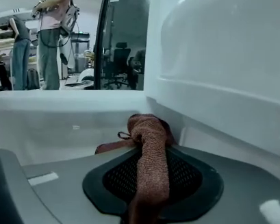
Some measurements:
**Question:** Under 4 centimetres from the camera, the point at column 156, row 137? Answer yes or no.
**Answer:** no

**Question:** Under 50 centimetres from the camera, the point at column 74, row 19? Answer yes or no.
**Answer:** no

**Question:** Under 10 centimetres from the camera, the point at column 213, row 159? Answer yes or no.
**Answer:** yes

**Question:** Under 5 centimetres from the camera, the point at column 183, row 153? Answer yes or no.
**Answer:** no

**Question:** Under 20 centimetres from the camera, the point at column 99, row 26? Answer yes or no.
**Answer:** no

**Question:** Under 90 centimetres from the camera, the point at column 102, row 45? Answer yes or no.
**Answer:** yes

